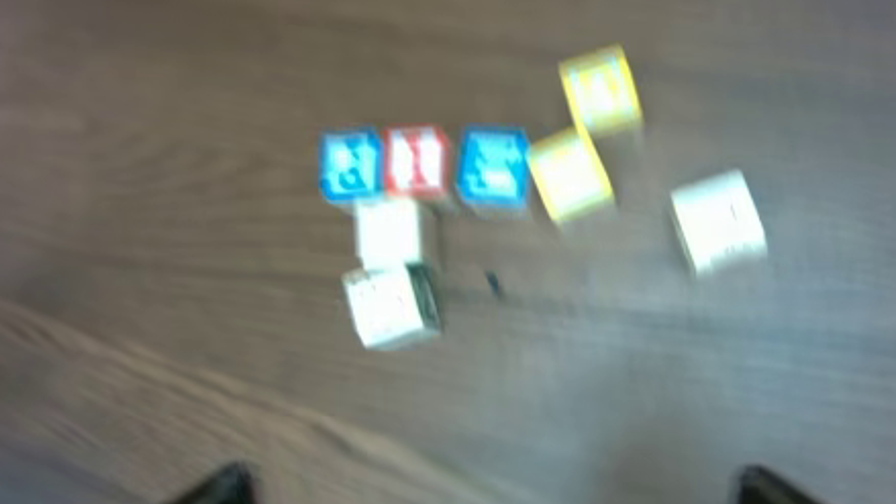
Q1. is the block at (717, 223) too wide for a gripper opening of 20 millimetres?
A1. Yes

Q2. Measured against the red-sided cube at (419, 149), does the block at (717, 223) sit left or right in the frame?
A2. Right

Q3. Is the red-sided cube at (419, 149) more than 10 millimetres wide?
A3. Yes

